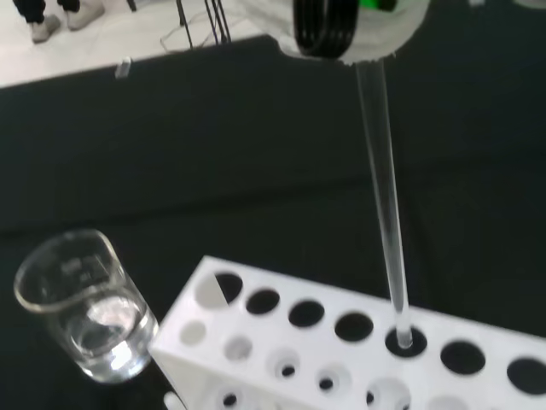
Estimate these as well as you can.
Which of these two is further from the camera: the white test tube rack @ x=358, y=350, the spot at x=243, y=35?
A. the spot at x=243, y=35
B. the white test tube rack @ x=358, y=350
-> A.
